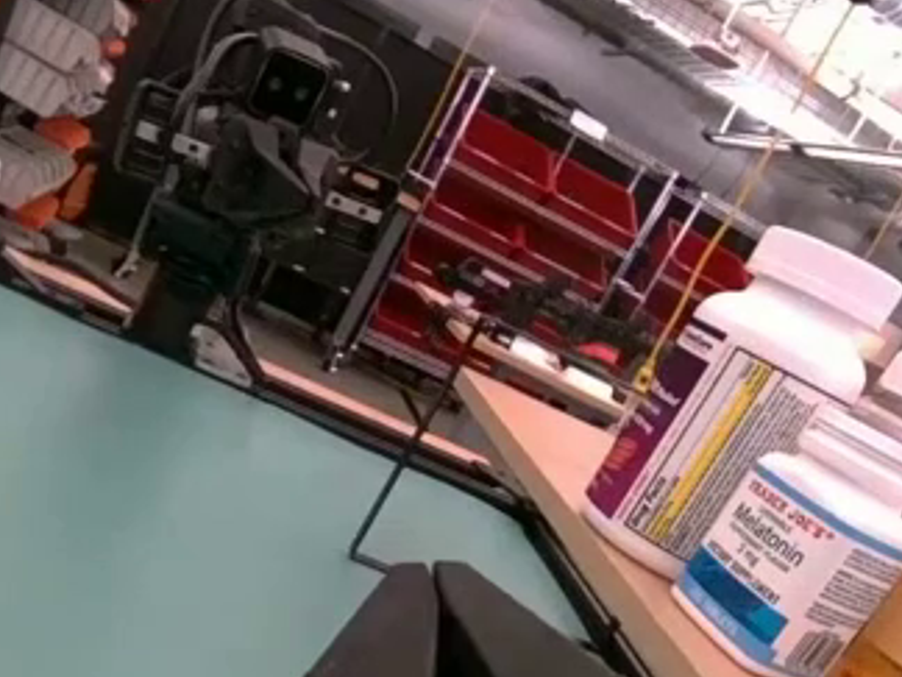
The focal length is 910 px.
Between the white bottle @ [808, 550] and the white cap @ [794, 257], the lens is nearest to the white bottle.
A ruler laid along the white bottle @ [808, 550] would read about 3.2 inches.
